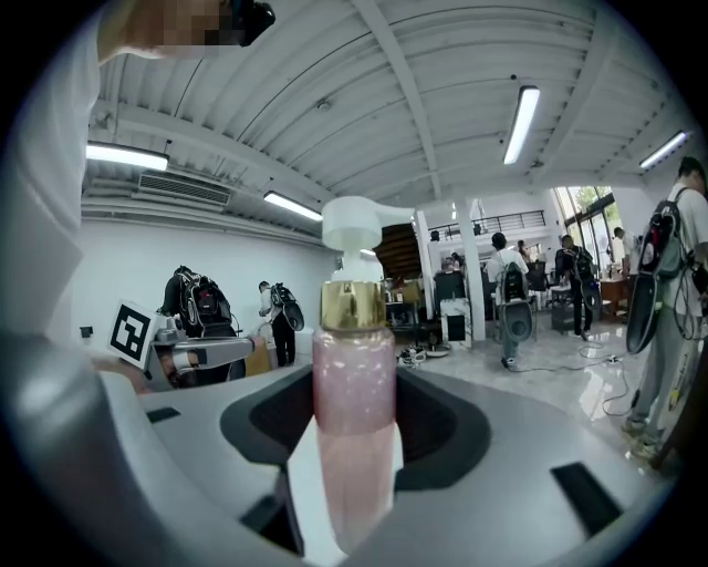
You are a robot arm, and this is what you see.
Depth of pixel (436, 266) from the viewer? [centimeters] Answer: around 418.8 cm
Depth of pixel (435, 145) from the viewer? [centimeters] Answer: around 172.0 cm
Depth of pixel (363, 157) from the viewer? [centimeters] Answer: around 195.0 cm
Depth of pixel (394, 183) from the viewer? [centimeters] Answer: around 236.5 cm
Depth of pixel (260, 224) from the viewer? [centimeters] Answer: around 277.1 cm
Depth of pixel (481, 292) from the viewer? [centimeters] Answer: around 254.8 cm
